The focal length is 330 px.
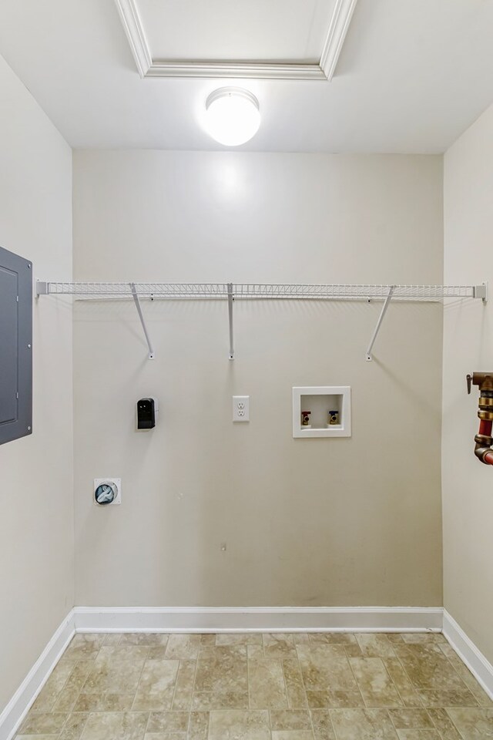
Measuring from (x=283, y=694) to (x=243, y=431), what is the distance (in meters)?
1.06

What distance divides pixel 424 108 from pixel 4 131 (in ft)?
5.43

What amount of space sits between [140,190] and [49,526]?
1.64 metres

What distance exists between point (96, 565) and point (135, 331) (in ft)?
3.88

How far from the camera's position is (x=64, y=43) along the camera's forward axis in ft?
3.69

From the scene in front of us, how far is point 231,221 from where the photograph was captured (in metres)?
1.67

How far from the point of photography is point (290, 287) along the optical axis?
65.3 inches

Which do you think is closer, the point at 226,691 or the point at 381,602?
the point at 226,691

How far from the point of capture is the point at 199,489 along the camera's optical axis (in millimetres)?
1671

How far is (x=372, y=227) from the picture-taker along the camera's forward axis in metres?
1.68

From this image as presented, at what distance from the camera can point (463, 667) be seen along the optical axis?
1.47m

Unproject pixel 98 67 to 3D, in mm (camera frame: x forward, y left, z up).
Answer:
(1213, 537, 1101)

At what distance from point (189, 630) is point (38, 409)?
1.30 metres

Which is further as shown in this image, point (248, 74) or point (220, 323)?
point (220, 323)

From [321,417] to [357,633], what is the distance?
1.07 metres

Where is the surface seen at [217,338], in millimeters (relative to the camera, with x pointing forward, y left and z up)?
(1669, 145, 160)

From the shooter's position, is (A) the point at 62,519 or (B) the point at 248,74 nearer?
(B) the point at 248,74

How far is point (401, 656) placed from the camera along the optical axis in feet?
4.99

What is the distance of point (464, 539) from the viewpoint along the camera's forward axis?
5.06 feet

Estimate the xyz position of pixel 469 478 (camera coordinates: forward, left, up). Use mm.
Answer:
(1515, -1014, -492)

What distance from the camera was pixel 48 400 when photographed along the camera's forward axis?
1478 mm
